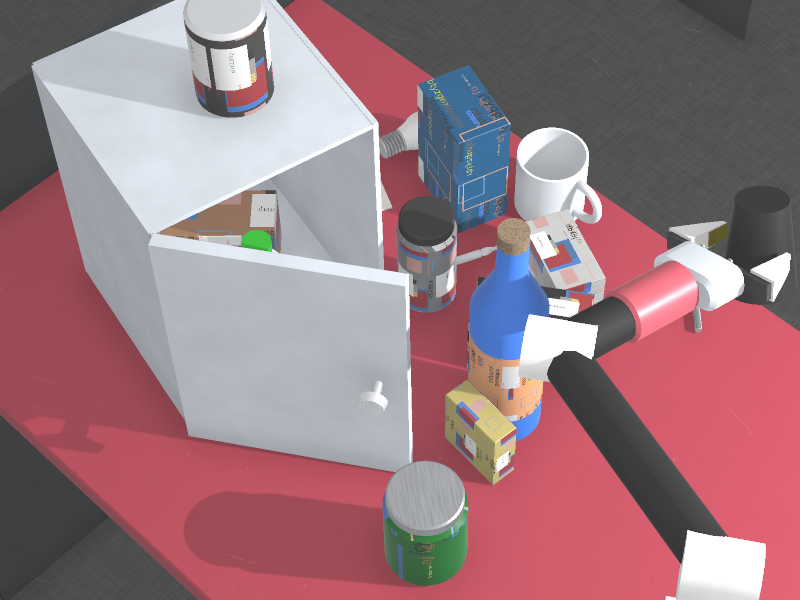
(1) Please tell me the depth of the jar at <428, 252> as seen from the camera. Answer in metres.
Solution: 1.83
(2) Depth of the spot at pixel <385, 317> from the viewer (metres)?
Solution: 1.58
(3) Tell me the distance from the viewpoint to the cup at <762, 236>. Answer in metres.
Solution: 1.59
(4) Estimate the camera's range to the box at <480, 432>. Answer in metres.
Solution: 1.74
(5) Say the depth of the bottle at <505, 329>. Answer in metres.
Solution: 1.67
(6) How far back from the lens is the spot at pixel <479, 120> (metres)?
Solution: 1.88
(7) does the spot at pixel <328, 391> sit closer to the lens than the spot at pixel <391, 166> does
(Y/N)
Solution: Y.
